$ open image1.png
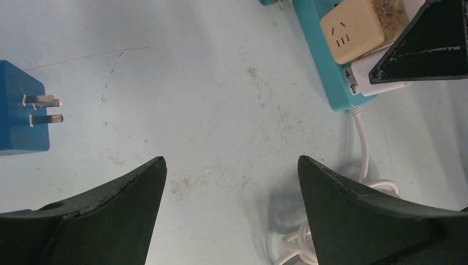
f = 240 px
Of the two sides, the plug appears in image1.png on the left.
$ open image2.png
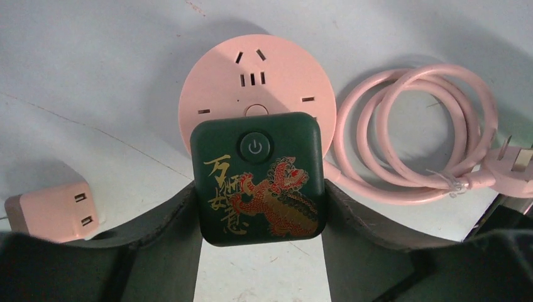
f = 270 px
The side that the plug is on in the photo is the right.
